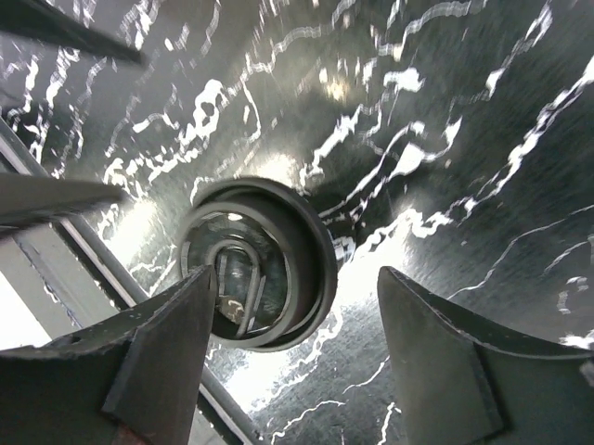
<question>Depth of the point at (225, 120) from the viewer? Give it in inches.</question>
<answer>11.0in</answer>
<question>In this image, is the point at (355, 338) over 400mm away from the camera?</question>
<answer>no</answer>
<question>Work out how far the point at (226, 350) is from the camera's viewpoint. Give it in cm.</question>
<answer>32.1cm</answer>
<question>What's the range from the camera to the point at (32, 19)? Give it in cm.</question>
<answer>10.3cm</answer>
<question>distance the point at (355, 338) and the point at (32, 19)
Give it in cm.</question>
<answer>24.7cm</answer>
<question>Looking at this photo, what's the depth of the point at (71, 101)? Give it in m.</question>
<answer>0.346m</answer>
